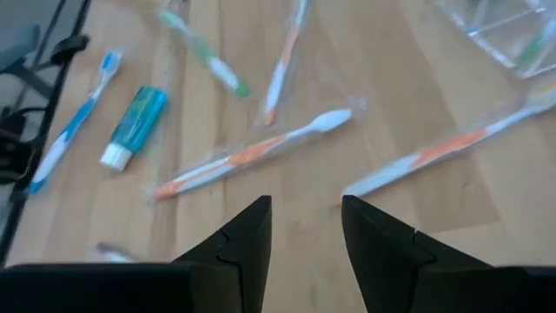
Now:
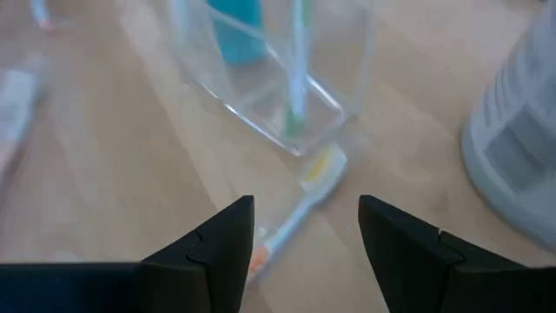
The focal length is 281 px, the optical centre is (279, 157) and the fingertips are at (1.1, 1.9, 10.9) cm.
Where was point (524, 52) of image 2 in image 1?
out of view
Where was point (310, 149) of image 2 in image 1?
[543, 72]
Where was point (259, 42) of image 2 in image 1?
out of view
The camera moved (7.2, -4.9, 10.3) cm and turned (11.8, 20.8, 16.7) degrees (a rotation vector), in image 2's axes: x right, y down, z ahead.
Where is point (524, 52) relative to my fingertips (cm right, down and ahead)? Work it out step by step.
Same point in image 1: out of view, so can't triangulate
Depth by eye ≈ 11.3 cm
Right of the camera ≈ 10.0 cm
Down from the camera ≈ -4.3 cm
From the fingertips = (right, down, depth) − fingertips = (10.0, -4.3, 11.3) − (1.1, 1.9, 10.9) = (8.9, -6.2, 0.4) cm
Would closing now pinch that exact spot? no
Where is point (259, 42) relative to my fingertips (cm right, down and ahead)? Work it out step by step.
Same point in image 1: out of view, so can't triangulate
Depth by eye ≈ 20.7 cm
Right of the camera = (x − centre x) × depth / focal length = (259 − 279) × 20.7 / 281 = -1.5 cm
Down from the camera = (y − centre y) × depth / focal length = (42 − 157) × 20.7 / 281 = -8.5 cm
From the fingertips = (right, down, depth) − fingertips = (-1.5, -8.5, 20.7) − (1.1, 1.9, 10.9) = (-2.6, -10.4, 9.8) cm
Would closing now pinch that exact spot? no
